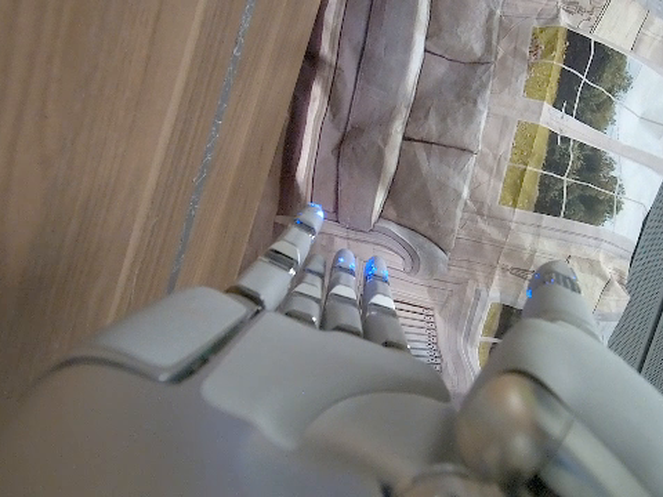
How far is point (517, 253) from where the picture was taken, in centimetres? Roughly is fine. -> Close to 57 centimetres.
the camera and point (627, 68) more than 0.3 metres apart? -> Yes
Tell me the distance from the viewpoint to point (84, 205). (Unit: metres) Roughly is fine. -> Roughly 0.21 metres.
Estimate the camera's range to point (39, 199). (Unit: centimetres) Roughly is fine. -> It's 18 centimetres away.
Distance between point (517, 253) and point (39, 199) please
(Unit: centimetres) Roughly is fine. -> It's about 65 centimetres.
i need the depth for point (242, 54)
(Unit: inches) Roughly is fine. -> 14 inches or so.
